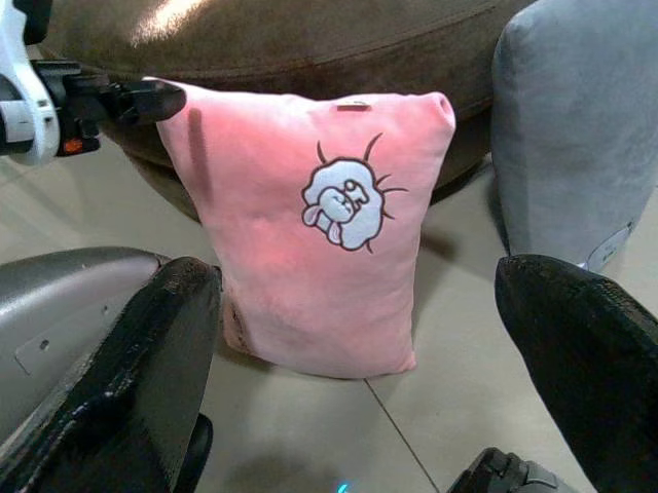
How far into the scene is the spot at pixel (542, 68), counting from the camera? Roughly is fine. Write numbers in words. thirty-six centimetres
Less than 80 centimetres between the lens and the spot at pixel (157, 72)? yes
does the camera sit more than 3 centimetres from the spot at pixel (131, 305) yes
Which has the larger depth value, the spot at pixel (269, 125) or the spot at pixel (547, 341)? the spot at pixel (269, 125)
